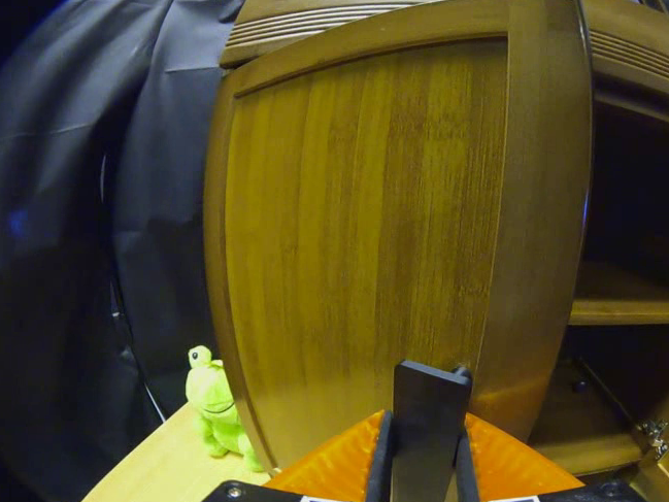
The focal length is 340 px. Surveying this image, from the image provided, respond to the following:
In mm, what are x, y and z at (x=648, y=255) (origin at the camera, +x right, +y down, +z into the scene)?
(440, 0, 310)

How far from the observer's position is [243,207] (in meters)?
0.238

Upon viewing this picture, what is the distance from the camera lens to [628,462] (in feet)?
0.710

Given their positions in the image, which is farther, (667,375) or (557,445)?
(557,445)

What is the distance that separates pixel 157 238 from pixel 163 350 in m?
0.285

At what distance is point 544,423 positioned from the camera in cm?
35.7

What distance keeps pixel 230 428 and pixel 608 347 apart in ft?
2.219

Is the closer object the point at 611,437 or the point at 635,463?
the point at 635,463

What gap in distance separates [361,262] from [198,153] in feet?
1.844

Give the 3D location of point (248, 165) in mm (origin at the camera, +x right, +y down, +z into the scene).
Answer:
(-65, -69, 228)

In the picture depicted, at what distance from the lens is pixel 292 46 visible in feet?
0.592

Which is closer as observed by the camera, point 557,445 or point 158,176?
point 557,445

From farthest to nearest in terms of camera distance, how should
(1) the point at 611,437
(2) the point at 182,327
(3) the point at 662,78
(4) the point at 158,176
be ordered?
1. (2) the point at 182,327
2. (4) the point at 158,176
3. (1) the point at 611,437
4. (3) the point at 662,78

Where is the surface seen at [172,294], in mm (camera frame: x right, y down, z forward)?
(-355, 97, 647)

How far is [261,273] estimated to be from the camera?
0.235 m

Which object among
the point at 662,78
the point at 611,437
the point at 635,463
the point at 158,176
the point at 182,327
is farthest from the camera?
the point at 182,327

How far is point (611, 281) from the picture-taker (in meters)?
0.285

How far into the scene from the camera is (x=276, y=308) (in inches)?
9.06

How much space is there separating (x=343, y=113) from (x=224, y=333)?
0.241 metres

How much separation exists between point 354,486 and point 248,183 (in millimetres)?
213

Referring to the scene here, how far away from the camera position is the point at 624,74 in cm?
14.3

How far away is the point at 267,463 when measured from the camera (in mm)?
345

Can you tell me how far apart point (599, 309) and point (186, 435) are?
0.697 metres
